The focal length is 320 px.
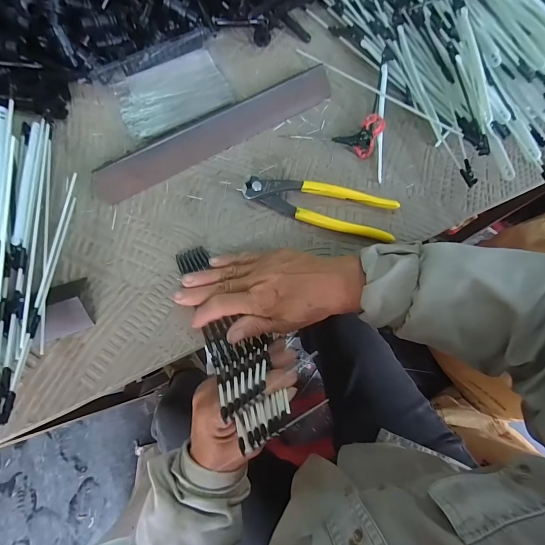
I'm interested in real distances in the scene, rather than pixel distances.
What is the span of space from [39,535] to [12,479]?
0.179 metres

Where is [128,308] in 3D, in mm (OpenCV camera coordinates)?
(-140, 35, 315)

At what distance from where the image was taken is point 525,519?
18.3 centimetres

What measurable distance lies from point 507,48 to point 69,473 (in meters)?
1.374

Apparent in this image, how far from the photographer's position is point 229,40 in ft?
1.363

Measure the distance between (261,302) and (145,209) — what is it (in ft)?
0.550

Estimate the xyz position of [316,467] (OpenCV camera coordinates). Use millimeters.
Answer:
(57, 254, 422)

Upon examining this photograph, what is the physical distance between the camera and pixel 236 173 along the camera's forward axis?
0.360 metres

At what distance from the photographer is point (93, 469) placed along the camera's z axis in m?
0.987

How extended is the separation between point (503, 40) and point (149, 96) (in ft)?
1.347

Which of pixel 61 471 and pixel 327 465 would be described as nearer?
pixel 327 465

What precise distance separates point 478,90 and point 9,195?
18.55 inches

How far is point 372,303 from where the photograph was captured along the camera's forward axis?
0.278 m

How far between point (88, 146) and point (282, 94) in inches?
8.94

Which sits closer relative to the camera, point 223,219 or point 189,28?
point 223,219

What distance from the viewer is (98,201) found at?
0.345m

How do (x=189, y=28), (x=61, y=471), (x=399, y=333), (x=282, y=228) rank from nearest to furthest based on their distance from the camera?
(x=399, y=333), (x=282, y=228), (x=189, y=28), (x=61, y=471)

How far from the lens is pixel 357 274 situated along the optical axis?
28.8 centimetres

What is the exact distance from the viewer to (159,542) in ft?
0.838

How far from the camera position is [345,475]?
0.385 m

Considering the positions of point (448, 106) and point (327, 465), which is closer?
point (448, 106)

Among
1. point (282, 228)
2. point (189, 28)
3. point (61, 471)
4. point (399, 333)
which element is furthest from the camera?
point (61, 471)

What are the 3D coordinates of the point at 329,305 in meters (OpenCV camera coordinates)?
(0.051, 0.029, 0.287)
